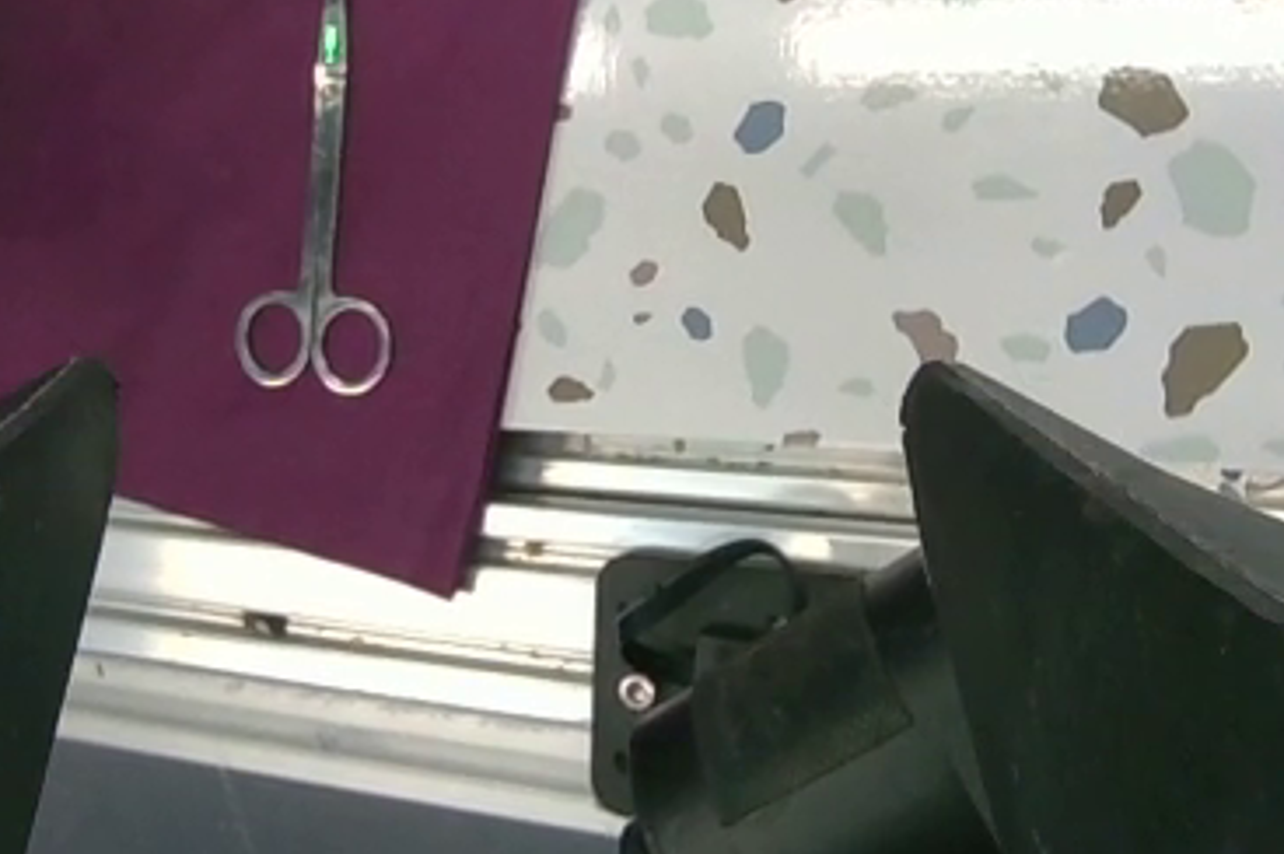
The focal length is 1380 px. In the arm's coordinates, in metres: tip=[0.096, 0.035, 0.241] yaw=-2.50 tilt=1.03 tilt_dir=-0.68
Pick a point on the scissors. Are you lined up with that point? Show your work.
Scissors: at (309, 299)
Where the gripper would land, going straight down: (852, 383)
Offset right in the picture ≈ -0.161 m
Offset up in the picture ≈ 0.024 m
Picture right, in the arm's axes = (cos(yaw), sin(yaw)) = (cos(-2.50), sin(-2.50)) = (-0.801, -0.598)
Picture up, in the arm's axes = (-sin(yaw), cos(yaw)) = (0.598, -0.801)
Move = offset right * picture right + offset up * picture up = -0.161 * (-0.801, -0.598) + 0.024 * (0.598, -0.801) = (0.143, 0.077) m
Target = tip + move = (0.096, 0.035) + (0.143, 0.077) = (0.239, 0.112) m
Distance to move = sqrt(0.143^2 + 0.077^2) = 0.162 m
Lined up (within 0.02 m)? 0.162 >= 0.02, so no
